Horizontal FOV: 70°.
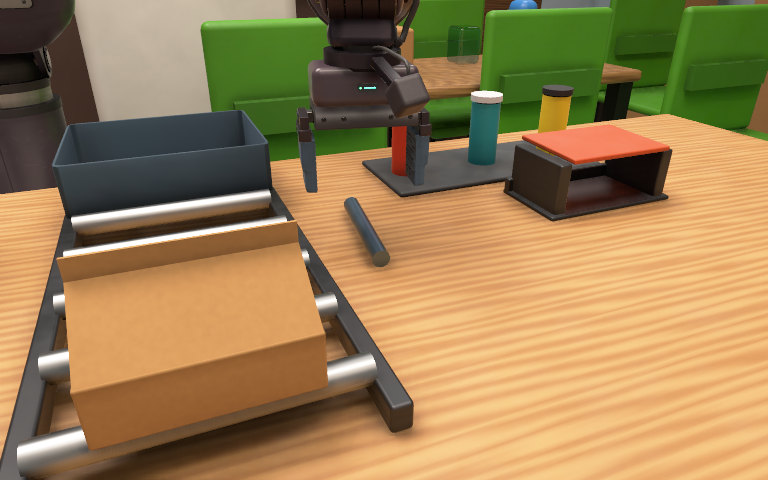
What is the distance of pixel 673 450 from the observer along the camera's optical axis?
1.073ft

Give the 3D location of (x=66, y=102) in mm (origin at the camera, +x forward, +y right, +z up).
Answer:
(2424, -1412, 611)

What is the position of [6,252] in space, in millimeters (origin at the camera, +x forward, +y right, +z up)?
(551, -382, -13)

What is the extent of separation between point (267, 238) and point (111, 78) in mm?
1546

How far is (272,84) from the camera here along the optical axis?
4.353 feet

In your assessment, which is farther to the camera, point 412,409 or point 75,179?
point 75,179

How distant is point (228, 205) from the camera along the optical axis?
599 millimetres

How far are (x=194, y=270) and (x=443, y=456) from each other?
0.181m

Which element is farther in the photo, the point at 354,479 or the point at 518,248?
the point at 518,248

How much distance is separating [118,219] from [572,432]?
470 millimetres

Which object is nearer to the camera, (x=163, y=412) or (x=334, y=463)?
(x=163, y=412)

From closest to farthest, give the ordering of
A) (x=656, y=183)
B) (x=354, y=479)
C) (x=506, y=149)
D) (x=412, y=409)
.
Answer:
1. (x=354, y=479)
2. (x=412, y=409)
3. (x=656, y=183)
4. (x=506, y=149)

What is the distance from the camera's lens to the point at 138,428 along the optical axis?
11.31 inches

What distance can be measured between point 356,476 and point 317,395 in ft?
0.177

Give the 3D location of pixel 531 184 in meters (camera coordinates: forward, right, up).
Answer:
(0.653, 0.177, 0.066)

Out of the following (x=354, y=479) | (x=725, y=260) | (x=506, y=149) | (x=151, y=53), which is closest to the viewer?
(x=354, y=479)

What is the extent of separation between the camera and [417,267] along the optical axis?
0.526 meters

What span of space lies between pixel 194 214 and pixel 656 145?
53.6 cm

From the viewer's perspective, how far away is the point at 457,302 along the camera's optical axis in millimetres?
471

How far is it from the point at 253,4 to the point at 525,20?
0.820 metres

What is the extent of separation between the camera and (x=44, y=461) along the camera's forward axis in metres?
0.285

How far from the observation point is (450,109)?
92.94 inches

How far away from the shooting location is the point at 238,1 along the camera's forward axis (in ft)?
5.402
